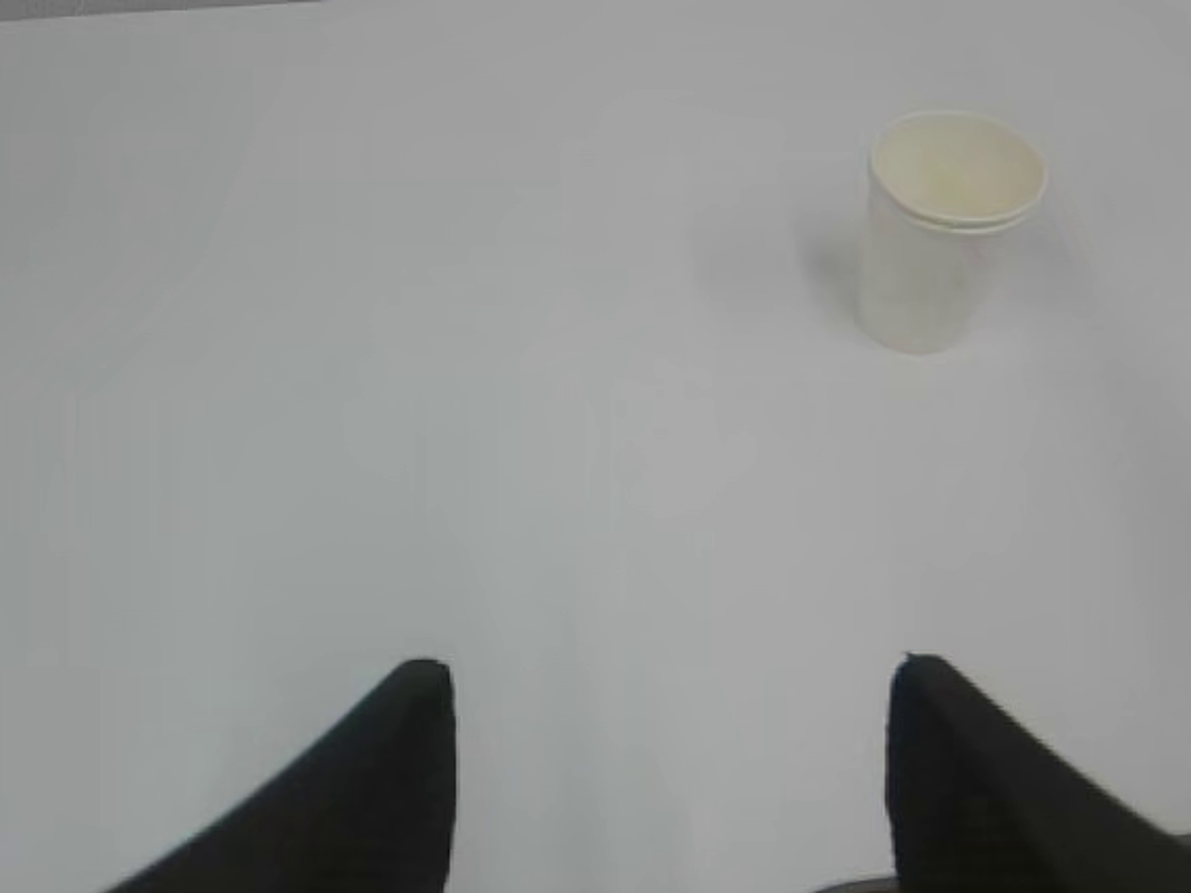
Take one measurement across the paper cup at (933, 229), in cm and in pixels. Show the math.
Actual span ≈ 6.1 cm
Edge pixels: (869, 191), (995, 266)
Span in the image = √((995 − 869)² + (266 − 191)²) = 147 px
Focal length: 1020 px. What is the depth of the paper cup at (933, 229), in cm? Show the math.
Depth = focal length × actual span / span in the image = 1020 × 6.1 / 147 = 42.3 cm
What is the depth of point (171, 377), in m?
0.461
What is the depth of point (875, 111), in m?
0.583
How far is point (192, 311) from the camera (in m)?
0.485
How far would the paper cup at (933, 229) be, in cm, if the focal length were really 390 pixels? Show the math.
Depth = focal length × actual span / span in the image = 390 × 6.1 / 147 = 16.2 cm
